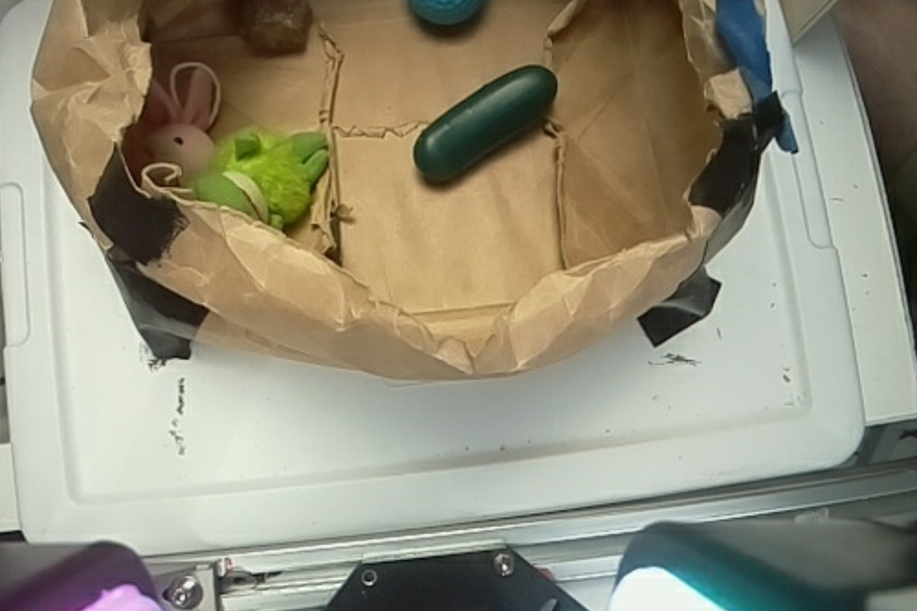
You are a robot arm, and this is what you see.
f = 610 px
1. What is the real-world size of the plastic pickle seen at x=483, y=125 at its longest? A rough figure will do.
74 mm
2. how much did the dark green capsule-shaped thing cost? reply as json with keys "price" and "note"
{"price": null, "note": "can't tell the price from a photo"}
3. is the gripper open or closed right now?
open, fingers wide apart
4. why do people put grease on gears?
grease cuts friction and wear between the teeth so the gears run smoother and last longer.
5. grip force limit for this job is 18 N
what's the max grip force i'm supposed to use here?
the grip force limit is 18 N.
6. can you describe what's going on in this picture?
a brown paper bag with its sides folded down is taped onto a white plastic surface. inside it are a dark green capsule-shaped object, a pink bunny with fuzzy lime-green on its body, a brownish lump and part of something round and blue. two gripper fingers show at the bottom corners.
